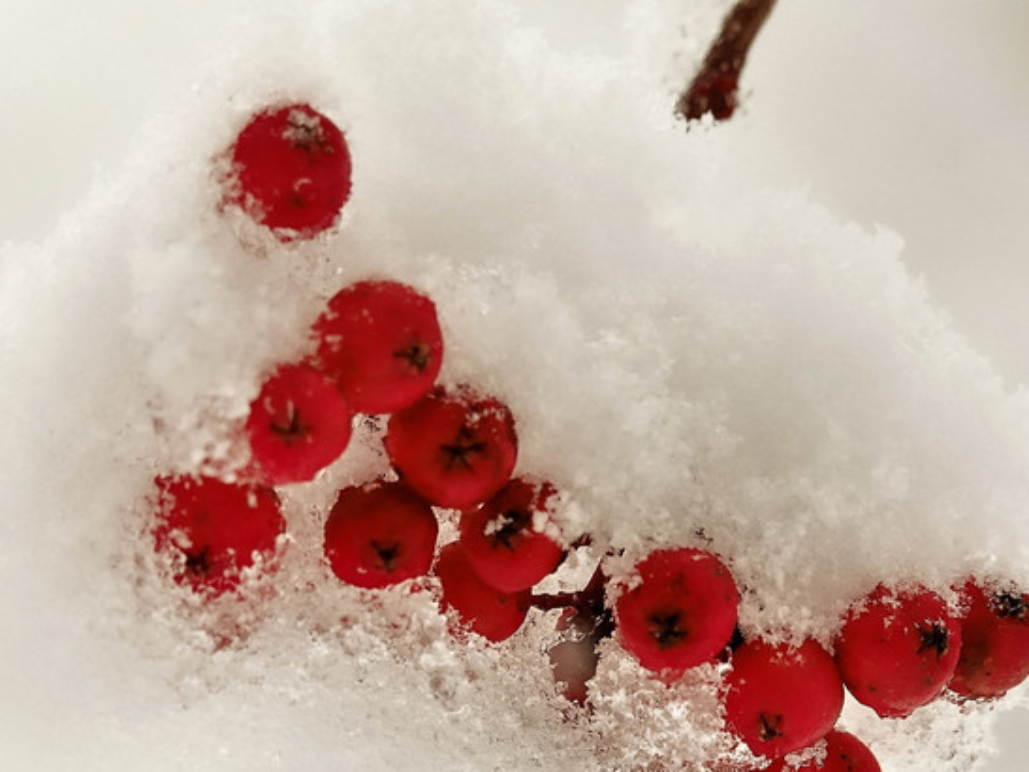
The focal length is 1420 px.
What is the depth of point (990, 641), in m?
0.102
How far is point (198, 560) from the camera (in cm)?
9.3
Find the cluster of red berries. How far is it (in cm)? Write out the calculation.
Location: (531, 535)
Endpoints: (232, 198), (992, 697)
Span in the image = √((992 − 232)² + (697 − 198)²) = 909 px
True span ≈ 6.0 cm
Distance = focal length × true span ÷ span in the image = 1420 × 6.0 ÷ 909 = 9.4 cm
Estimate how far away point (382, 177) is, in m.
0.099
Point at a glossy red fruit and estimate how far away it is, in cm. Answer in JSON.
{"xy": [452, 447], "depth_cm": 9.0}
